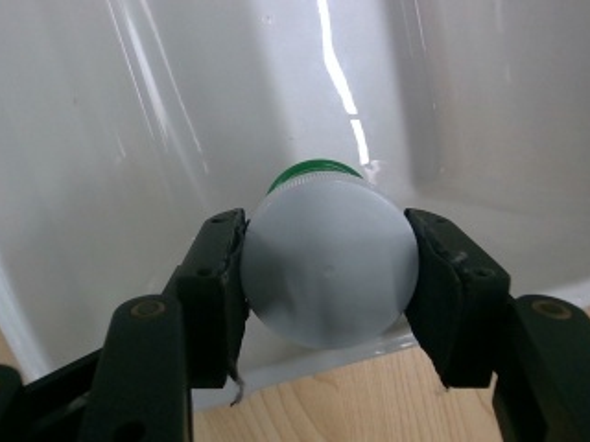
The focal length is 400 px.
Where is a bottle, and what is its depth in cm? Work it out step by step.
Pixel: (327, 271)
Edge pixels: (244, 252), (417, 267)
Size in pixels = √((417 − 244)² + (267 − 252)²) = 174 px
Real size ≈ 3.8 cm
Distance = focal length × real size / size in pixels = 400 × 3.8 / 174 = 8.7 cm
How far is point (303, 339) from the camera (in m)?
0.091
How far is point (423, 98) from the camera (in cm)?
21.0
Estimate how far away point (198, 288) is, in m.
0.072
